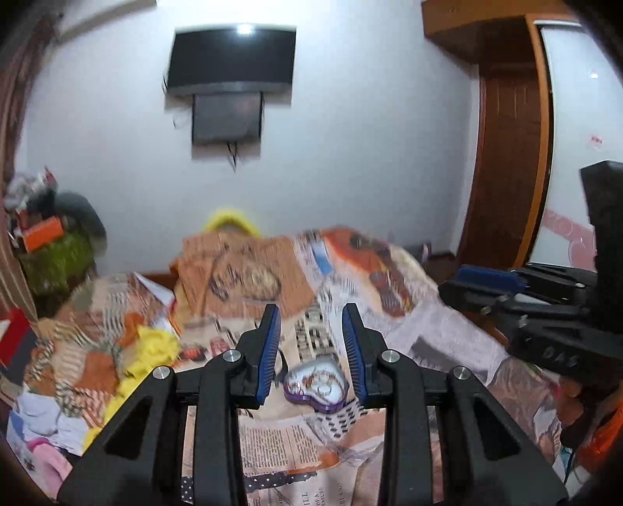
Q1. What's the camera's distance to the purple heart-shaped jewelry box @ <316, 386>? Report lengths in centimetres.
A1. 33.1 centimetres

Q2. the TV @ <233, 58> vs the yellow cloth @ <155, 350>, which is further away
A2. the TV

Q3. depth of the printed bedspread @ <428, 327>
Report lengths in centimetres.
A3. 45.2 centimetres

